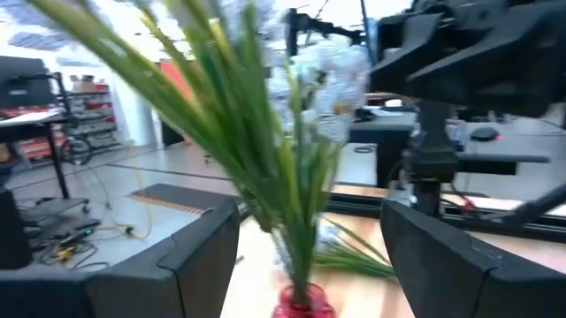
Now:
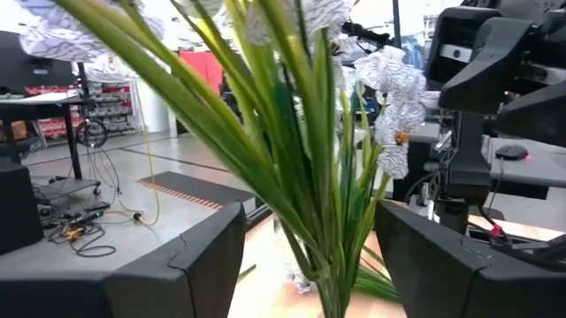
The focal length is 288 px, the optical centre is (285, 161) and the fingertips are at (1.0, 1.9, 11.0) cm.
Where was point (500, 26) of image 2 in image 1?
[417, 21]
